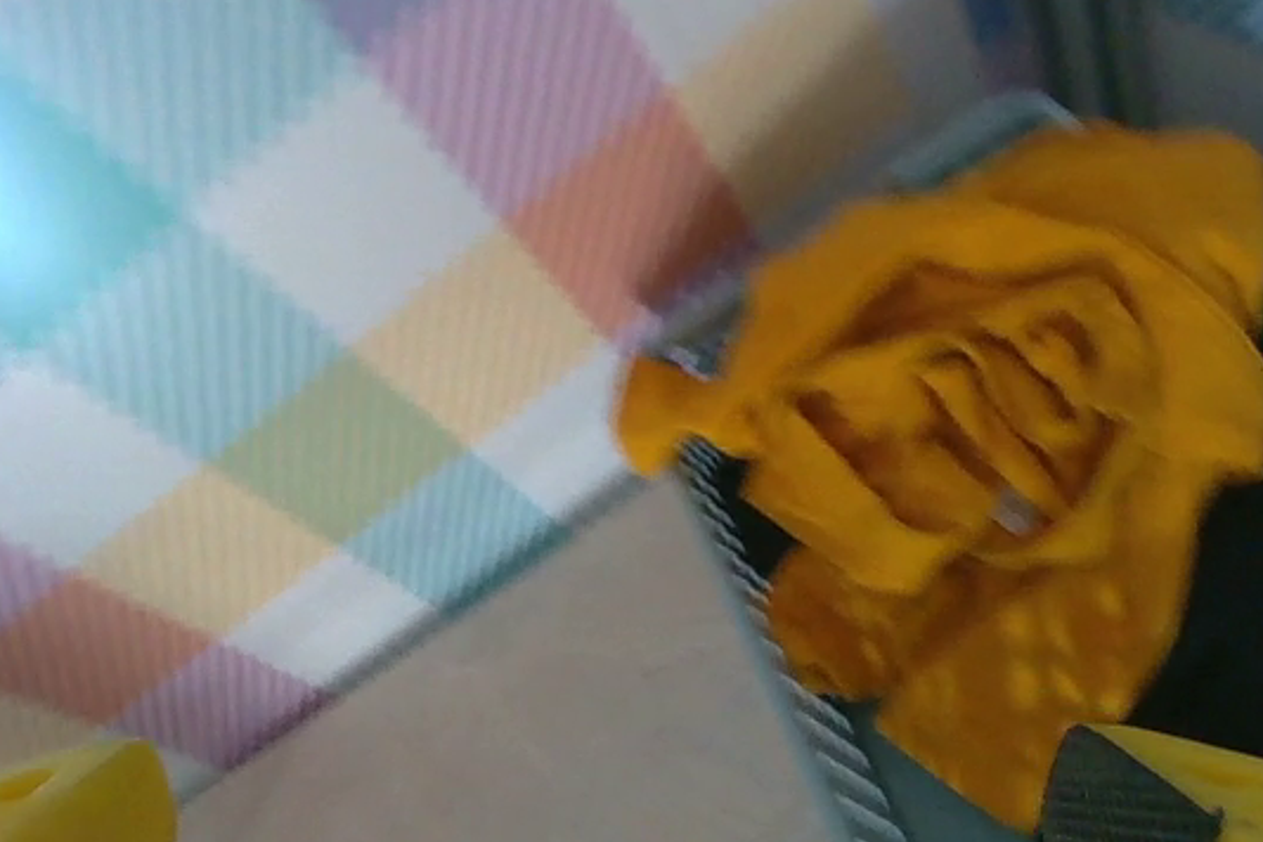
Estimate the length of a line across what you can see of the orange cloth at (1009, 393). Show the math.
True size ≈ 17.6 cm
Opposite edges: (864, 204), (1178, 613)
Size in pixels = √((1178 - 864)² + (613 - 204)²) = 516 px
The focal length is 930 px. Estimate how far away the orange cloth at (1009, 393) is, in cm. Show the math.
Depth = focal length · true size / size in pixels = 930 · 17.6 / 516 = 31.7 cm
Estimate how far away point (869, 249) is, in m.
0.334
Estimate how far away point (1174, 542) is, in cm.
28.1
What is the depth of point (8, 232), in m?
0.333
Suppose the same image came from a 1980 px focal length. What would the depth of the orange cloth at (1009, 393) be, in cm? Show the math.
Depth = focal length · true size / size in pixels = 1980 · 17.6 / 516 = 67.5 cm
